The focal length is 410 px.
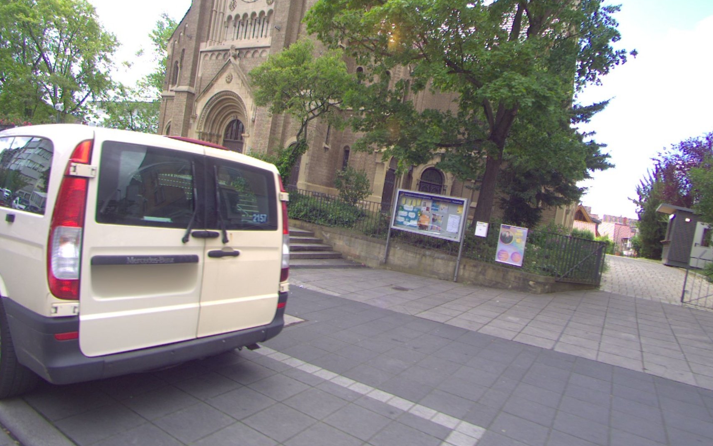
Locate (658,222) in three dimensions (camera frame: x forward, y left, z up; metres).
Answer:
(38.19, -28.93, 0.06)

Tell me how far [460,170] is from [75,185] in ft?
28.5

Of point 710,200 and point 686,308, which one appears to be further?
point 710,200

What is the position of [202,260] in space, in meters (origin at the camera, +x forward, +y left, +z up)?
(2.93, 1.09, -0.25)

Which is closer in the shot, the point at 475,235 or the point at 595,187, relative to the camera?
the point at 475,235

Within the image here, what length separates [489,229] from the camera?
470 inches

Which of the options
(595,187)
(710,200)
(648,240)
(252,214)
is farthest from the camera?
(648,240)

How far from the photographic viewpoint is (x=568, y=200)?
2287 cm

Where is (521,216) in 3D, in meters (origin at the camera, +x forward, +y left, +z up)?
(22.31, -9.13, 0.34)

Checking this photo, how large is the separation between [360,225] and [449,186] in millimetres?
15674

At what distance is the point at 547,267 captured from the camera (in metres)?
9.60

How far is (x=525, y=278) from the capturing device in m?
9.33

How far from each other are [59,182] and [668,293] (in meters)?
13.1

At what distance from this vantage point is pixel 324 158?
20.1 m

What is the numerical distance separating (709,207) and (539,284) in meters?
11.2

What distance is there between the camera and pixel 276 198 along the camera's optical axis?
3.49 metres

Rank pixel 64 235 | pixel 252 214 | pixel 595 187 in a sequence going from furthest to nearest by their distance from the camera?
pixel 595 187
pixel 252 214
pixel 64 235

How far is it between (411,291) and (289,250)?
5.27 meters

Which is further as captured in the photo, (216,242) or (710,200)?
(710,200)

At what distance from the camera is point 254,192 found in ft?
11.2

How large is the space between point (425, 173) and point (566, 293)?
20353 millimetres

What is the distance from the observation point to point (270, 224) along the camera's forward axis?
11.3 ft

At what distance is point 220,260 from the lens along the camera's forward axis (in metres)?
3.08
